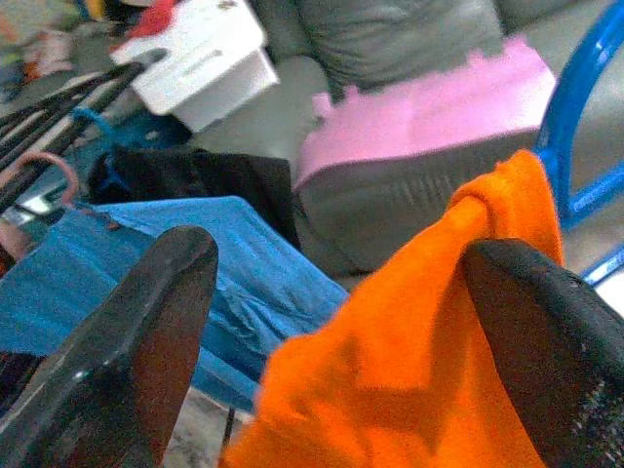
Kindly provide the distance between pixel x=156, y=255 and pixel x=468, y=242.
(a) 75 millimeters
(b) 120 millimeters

(a)

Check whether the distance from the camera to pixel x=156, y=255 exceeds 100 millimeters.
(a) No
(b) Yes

(a)

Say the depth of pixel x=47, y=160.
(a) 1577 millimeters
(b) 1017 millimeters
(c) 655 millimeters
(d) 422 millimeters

(d)

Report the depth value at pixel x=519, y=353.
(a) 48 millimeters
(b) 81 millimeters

(b)

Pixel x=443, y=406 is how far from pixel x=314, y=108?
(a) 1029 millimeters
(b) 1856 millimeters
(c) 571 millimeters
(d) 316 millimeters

(a)

